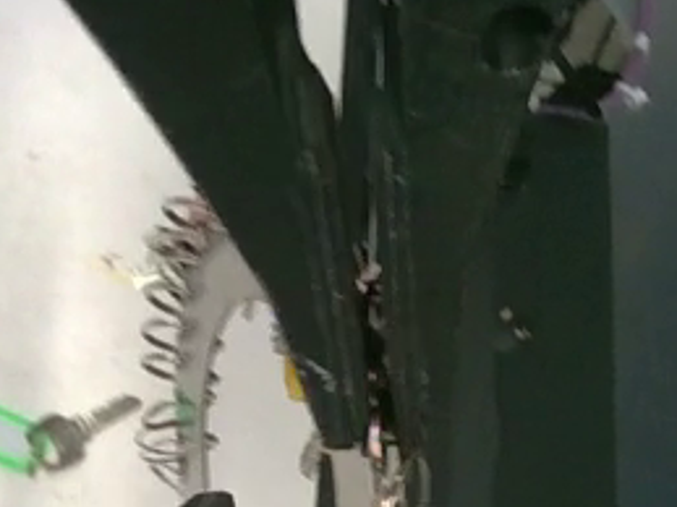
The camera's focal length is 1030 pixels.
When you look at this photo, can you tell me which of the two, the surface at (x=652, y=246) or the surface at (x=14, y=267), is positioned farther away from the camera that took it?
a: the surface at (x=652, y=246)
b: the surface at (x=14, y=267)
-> a
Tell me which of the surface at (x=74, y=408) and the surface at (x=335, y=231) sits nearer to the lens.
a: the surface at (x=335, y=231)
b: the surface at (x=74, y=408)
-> a
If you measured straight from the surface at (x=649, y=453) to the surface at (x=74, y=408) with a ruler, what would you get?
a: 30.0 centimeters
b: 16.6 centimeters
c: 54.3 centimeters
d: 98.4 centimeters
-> a
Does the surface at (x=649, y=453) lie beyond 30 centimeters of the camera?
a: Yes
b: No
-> a
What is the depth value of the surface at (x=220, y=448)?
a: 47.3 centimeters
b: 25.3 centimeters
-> a
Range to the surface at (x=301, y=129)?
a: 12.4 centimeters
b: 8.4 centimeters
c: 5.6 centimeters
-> a
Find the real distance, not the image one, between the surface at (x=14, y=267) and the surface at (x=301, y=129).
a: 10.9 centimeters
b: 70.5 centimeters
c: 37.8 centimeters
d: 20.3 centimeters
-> c
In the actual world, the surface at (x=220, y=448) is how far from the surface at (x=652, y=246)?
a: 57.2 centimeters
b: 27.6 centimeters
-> b
